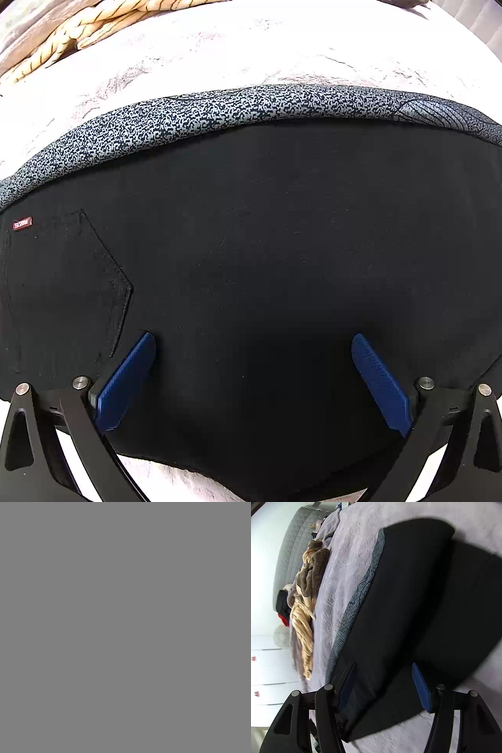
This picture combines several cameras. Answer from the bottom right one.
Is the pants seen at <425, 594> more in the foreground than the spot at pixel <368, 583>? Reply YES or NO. YES
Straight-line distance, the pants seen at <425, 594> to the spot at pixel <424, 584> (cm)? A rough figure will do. 1 centimetre
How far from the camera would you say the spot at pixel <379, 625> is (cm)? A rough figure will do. 15 centimetres
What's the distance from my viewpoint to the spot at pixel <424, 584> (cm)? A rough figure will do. 10 centimetres
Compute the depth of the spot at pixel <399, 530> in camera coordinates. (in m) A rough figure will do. 0.12 metres
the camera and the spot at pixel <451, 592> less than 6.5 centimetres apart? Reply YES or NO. NO
